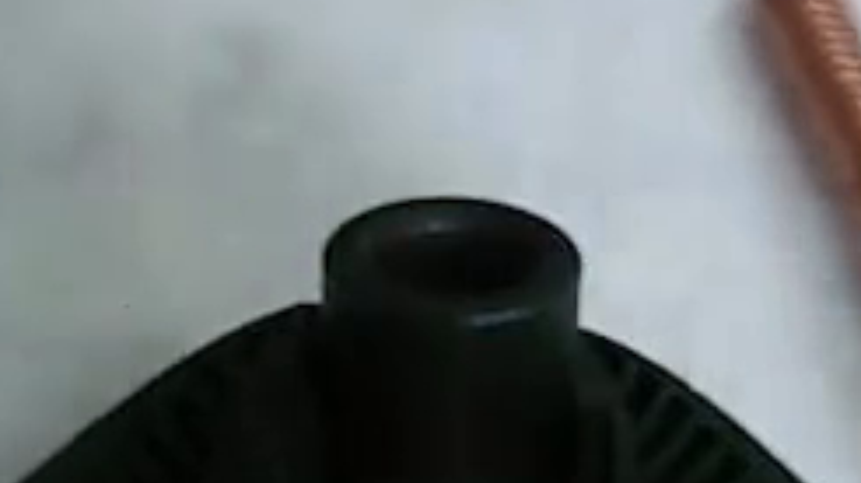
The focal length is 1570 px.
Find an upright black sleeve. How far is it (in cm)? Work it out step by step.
Pixel: (449, 435)
Opposite edges: (334, 460), (579, 460)
Span in the image = 579 - 334 = 245 px
Actual span ~ 1.9 cm
Depth = focal length * actual span / span in the image = 1570 * 1.9 / 245 = 12.2 cm
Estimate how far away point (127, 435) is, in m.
0.115
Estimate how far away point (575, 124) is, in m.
0.159
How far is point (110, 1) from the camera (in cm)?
16.0
